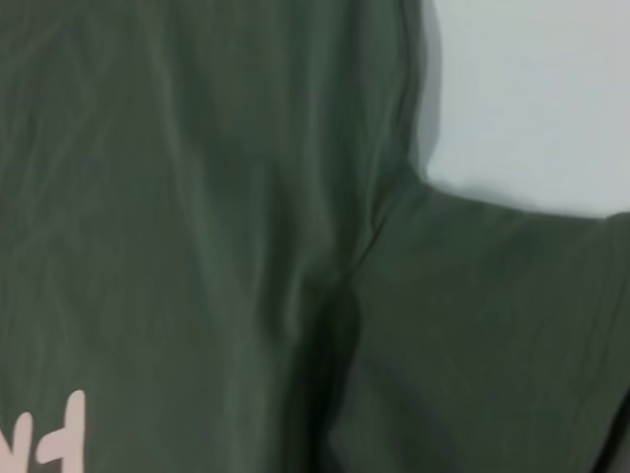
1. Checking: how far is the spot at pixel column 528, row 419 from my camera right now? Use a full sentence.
From the viewpoint of this photo, the spot at pixel column 528, row 419 is 22.4 centimeters away.
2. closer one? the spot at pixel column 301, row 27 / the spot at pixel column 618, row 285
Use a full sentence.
In this photo, of the spot at pixel column 301, row 27 and the spot at pixel column 618, row 285, the one closer to the camera is the spot at pixel column 618, row 285.
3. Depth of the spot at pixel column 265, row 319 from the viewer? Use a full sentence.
The distance between the lens and the spot at pixel column 265, row 319 is 29.5 centimeters.
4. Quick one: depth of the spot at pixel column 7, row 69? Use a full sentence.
Seen from the camera, the spot at pixel column 7, row 69 lies at a depth of 50.7 centimeters.
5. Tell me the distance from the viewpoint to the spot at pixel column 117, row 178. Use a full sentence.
The depth of the spot at pixel column 117, row 178 is 39.0 centimeters.
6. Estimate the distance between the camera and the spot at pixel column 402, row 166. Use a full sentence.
Measured from the camera, the spot at pixel column 402, row 166 is 28.4 centimeters away.
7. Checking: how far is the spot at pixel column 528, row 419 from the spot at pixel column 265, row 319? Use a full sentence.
A straight line from the spot at pixel column 528, row 419 to the spot at pixel column 265, row 319 would be 10.7 centimeters long.
